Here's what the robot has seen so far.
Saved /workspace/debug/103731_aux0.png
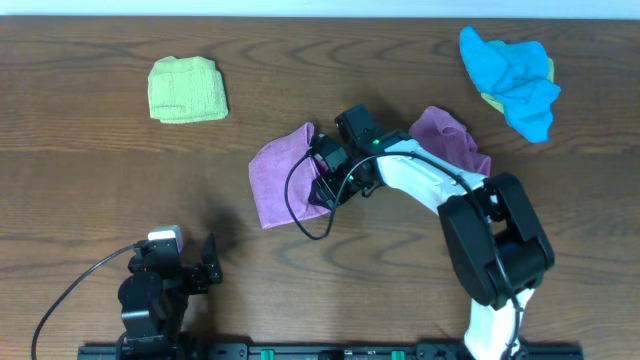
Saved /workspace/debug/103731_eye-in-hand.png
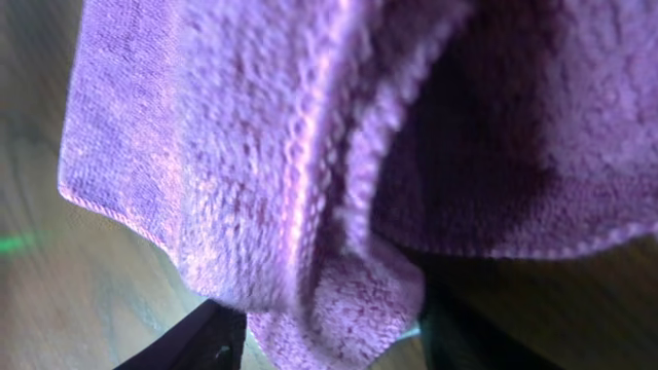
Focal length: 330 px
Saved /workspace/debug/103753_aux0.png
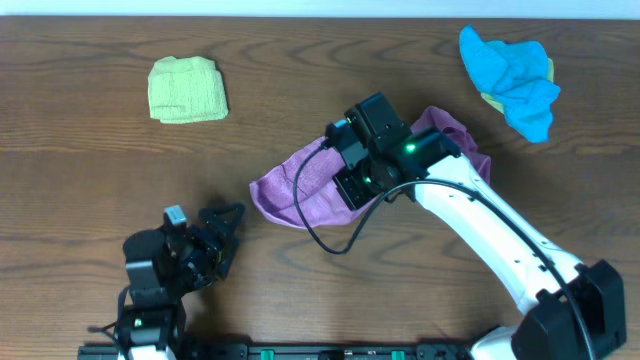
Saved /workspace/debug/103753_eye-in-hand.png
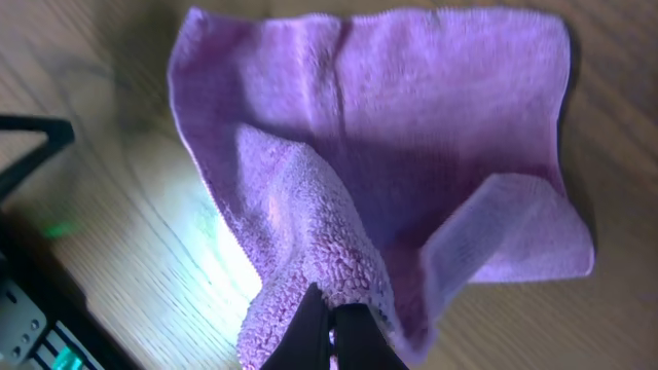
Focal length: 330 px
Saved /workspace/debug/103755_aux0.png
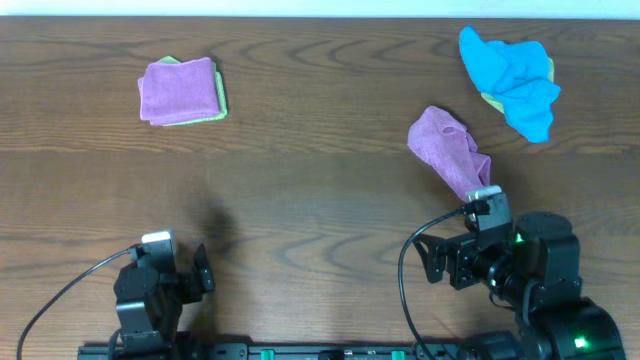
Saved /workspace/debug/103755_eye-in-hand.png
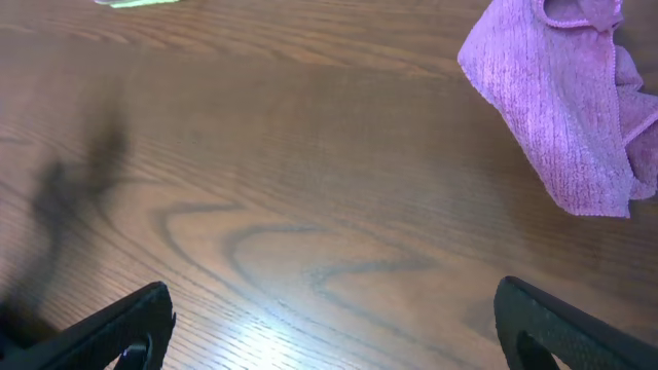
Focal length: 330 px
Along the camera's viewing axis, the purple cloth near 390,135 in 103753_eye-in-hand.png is 8.8 in out.
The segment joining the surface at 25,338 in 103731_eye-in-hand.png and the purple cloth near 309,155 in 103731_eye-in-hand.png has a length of 10.7 in.
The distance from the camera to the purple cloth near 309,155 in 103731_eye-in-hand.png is 2.3 in.
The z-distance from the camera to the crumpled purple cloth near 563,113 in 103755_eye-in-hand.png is 9.2 in.
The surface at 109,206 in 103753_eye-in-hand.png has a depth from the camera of 11.9 in.
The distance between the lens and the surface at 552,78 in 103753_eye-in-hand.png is 8.1 in.
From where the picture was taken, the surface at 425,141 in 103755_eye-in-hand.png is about 12.4 in away.
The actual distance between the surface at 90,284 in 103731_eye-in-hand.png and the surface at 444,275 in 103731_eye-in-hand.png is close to 7.1 in.
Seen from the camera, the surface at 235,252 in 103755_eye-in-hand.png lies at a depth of 13.1 in.
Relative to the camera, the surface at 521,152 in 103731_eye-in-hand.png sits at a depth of 2.8 in.
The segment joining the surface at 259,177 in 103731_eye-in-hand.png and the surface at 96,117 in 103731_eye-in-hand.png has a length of 4.0 in.
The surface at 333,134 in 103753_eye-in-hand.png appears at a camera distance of 9.0 in.
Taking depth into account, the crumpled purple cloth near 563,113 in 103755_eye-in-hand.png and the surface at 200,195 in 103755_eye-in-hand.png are 13.3 in apart.
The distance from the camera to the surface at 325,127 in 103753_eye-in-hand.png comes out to 9.0 in.
